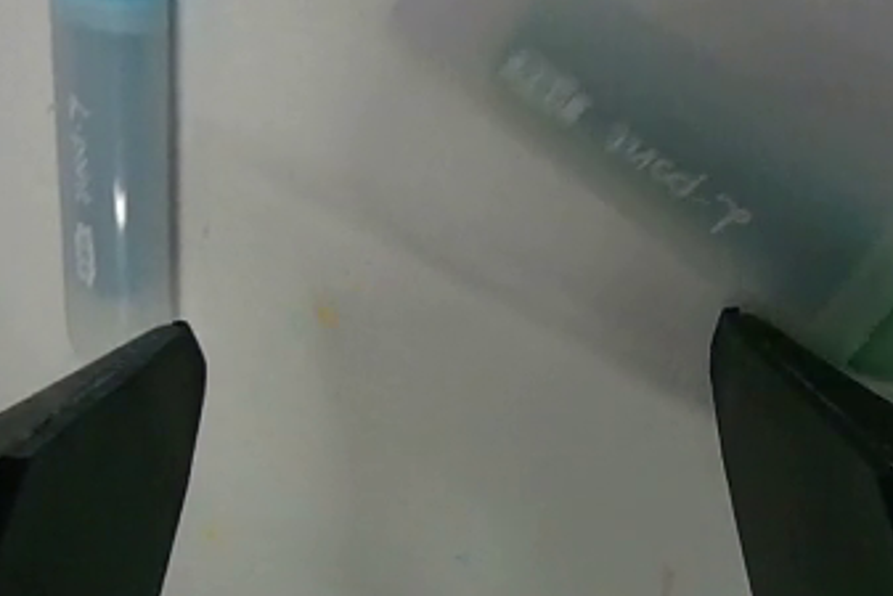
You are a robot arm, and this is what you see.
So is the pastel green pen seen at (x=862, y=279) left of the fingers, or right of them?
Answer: right
